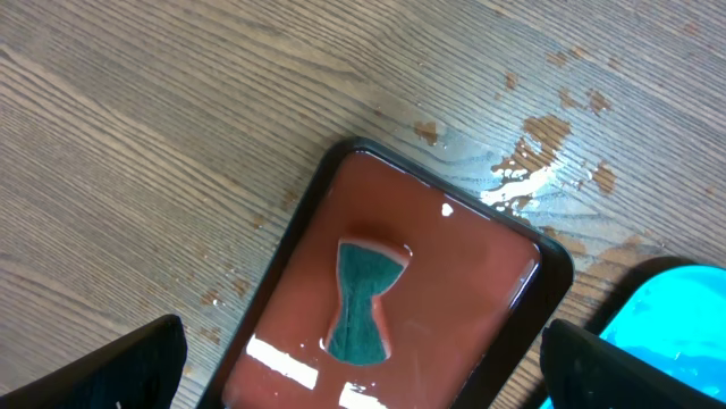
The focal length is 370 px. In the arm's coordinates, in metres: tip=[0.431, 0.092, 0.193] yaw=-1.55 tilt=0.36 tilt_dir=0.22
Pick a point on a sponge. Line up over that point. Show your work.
Sponge: pixel (371, 260)
Going straight down, the gripper lands at: (382, 224)
Gap right in the image ≈ -0.006 m
Gap up in the image ≈ -0.022 m
Image right, in the arm's axes = (cos(yaw), sin(yaw)) = (cos(-1.55), sin(-1.55)) = (0.021, -1.000)
Image up, in the arm's axes = (-sin(yaw), cos(yaw)) = (1.000, 0.021)
Move = gap right * image right + gap up * image up = -0.006 * (0.021, -1.000) + (-0.022) * (1.000, 0.021) = (-0.022, 0.006) m
Target = tip + move = (0.431, 0.092) + (-0.022, 0.006) = (0.409, 0.098) m
Length of the move = sqrt((-0.022)^2 + 0.006^2) = 0.023 m
Lined up already (within 0.02 m)? 0.023 >= 0.02, so no
